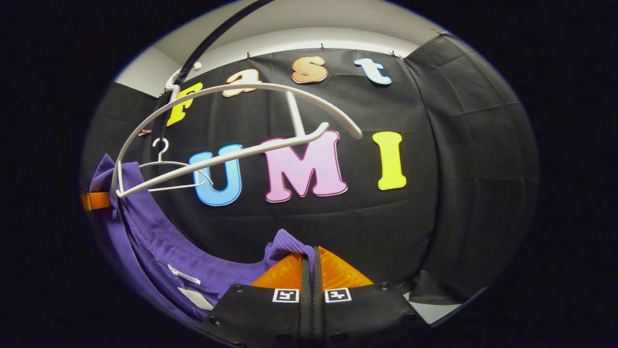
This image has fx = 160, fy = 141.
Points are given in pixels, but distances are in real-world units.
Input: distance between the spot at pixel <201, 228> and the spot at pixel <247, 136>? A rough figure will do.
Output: 59 cm.
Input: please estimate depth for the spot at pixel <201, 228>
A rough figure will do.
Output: 63 cm.
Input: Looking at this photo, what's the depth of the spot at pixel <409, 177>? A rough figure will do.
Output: 63 cm.
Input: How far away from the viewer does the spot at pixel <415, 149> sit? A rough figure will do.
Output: 63 cm.
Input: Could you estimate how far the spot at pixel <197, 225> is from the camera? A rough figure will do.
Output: 63 cm.
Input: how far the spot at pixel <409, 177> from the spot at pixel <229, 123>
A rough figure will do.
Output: 93 cm.
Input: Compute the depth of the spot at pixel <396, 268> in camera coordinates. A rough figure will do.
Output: 66 cm.
